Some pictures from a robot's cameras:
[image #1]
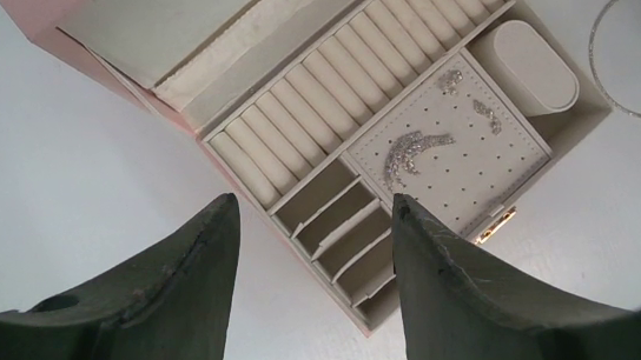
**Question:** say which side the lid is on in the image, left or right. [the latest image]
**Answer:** right

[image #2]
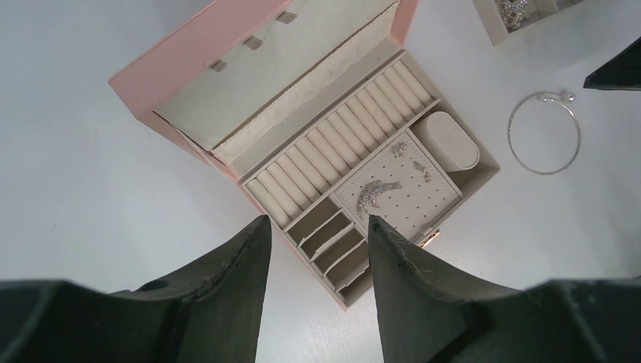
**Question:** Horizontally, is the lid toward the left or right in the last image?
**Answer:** right

